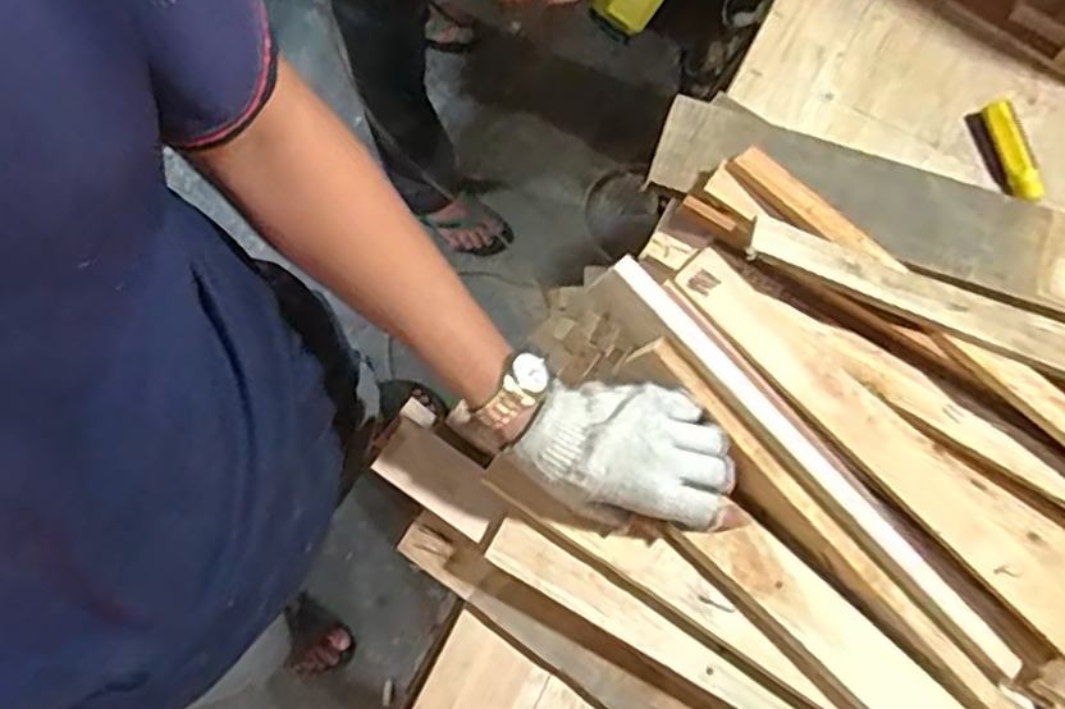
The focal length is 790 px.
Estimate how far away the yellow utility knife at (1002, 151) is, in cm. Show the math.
Edge pixels: (988, 103), (1031, 203)
Real span parallel to the image plane ≈ 9.7 cm
Apparent span = sqrt((1031 - 988)^2 + (203 - 103)^2) = 109 px
Distance = focal length * real span / apparent span = 790 * 9.7 / 109 = 70.3 cm
